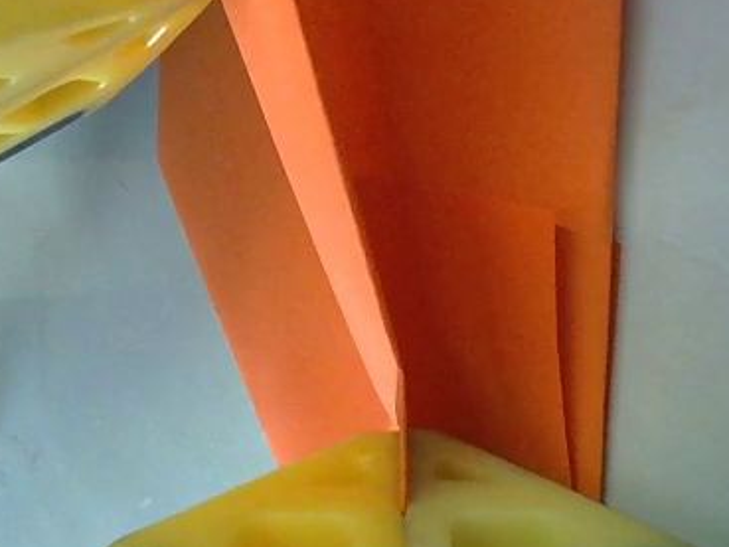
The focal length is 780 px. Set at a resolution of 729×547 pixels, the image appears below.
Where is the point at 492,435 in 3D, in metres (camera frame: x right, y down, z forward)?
(0.014, 0.018, 0.089)

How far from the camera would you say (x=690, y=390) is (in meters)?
0.073

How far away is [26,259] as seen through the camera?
20.8 cm

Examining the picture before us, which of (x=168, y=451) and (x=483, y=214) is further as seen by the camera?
(x=168, y=451)

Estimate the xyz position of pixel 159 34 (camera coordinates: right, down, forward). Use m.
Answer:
(-0.022, -0.026, 0.082)

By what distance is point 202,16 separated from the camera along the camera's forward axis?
13.0cm

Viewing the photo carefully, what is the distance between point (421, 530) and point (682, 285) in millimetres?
33

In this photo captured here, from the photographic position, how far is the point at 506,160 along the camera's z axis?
0.266ft

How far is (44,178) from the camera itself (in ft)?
0.635

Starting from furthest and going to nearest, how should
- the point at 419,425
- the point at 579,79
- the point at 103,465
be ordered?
the point at 103,465 → the point at 419,425 → the point at 579,79

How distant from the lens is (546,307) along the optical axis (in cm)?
8.1

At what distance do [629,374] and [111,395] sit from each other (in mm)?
127

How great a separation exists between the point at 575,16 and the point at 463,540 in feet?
0.166

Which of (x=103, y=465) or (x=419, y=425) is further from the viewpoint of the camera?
(x=103, y=465)

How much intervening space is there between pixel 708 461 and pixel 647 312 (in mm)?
15

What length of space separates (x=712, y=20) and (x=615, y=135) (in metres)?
0.014

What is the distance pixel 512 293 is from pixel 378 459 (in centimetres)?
2.3

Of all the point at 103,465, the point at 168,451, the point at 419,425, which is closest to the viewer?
the point at 419,425

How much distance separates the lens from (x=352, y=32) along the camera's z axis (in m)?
0.089

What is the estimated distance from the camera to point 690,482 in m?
0.074

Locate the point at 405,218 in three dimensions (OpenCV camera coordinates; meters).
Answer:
(0.005, -0.007, 0.092)

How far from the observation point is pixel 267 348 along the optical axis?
0.407ft

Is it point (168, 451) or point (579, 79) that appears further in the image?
point (168, 451)
